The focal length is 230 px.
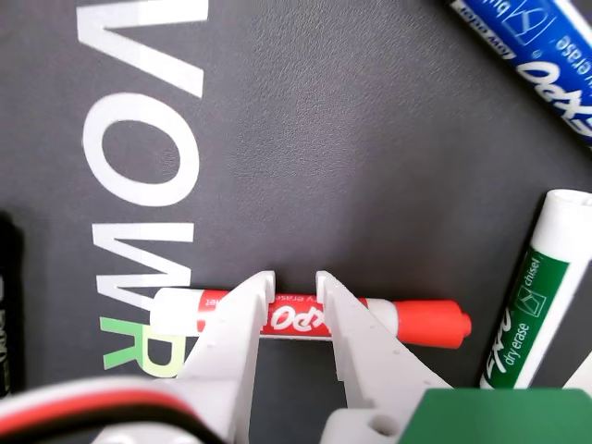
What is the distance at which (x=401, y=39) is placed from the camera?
7.2 cm

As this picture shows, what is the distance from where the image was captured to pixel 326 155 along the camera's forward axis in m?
0.086

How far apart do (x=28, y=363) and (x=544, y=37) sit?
0.280m

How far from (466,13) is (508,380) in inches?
6.09

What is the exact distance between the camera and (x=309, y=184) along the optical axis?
90mm

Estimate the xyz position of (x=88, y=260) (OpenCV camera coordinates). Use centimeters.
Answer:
(-9.2, 1.8, 10.4)

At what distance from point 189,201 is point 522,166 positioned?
0.430 ft

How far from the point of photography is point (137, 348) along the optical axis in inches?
4.91

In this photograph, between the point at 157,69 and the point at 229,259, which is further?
the point at 229,259

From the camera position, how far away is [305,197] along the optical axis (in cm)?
9.2

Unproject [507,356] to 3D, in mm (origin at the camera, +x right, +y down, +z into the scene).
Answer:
(104, 64, 107)

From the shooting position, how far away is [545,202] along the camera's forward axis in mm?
89

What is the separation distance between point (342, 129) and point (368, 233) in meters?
0.044

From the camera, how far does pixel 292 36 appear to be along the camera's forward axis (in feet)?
0.236

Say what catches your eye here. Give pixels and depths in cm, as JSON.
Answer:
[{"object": "green marker", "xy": [526, 310], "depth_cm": 9.7}, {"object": "blue marker", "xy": [536, 46], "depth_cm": 6.5}, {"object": "dark mat", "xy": [351, 156], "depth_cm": 8.6}, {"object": "red marker", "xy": [407, 321], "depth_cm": 10.0}]

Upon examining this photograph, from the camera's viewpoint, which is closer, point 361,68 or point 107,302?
point 361,68

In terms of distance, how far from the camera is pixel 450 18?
0.070m

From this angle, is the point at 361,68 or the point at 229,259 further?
the point at 229,259
